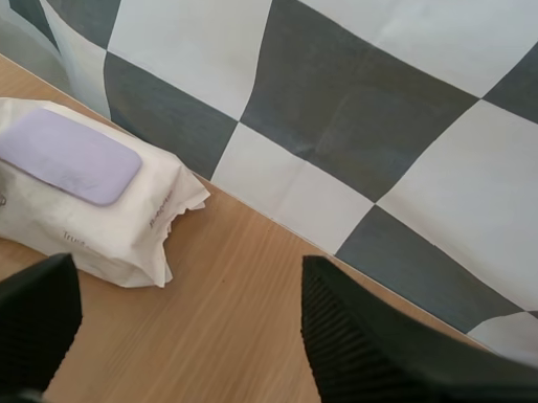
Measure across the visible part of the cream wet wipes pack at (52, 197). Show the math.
True span ≈ 12.4 cm
Edges: (33, 248), (84, 116)
Span in pixels = √((84 - 33)² + (248 - 116)²) = 142 px
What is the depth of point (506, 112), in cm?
26.2
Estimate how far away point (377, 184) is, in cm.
36.6
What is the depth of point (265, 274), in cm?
40.4
